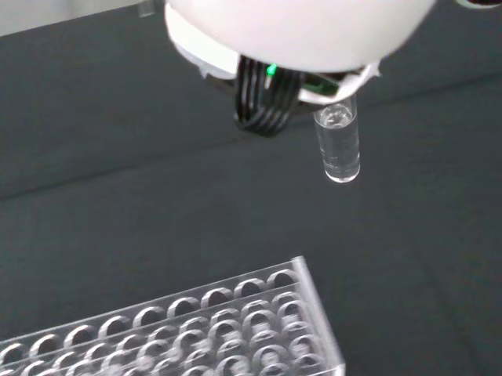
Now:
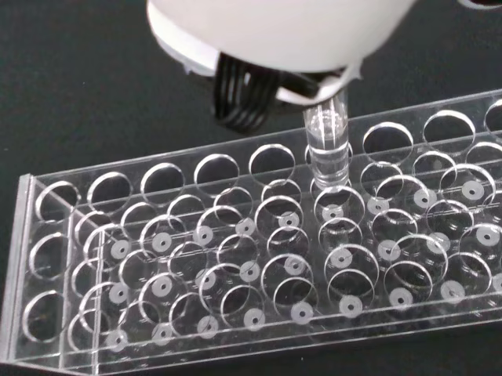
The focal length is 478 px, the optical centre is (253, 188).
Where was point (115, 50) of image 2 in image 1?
[26, 244]
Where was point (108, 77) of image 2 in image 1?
[19, 266]
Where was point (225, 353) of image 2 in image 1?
out of view
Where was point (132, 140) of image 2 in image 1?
[34, 313]
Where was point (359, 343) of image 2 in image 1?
out of view
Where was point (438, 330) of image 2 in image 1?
out of view
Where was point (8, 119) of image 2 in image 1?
out of view
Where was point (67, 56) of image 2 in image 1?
out of view
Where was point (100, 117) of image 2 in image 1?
[12, 297]
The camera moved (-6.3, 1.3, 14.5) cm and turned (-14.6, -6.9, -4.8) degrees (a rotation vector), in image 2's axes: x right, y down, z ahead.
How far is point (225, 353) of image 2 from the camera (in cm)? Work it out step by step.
Same point in image 1: out of view, so can't triangulate
Depth by eye ≈ 23.7 cm
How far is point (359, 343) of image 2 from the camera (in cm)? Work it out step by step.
Same point in image 1: out of view, so can't triangulate
Depth by eye ≈ 23.0 cm
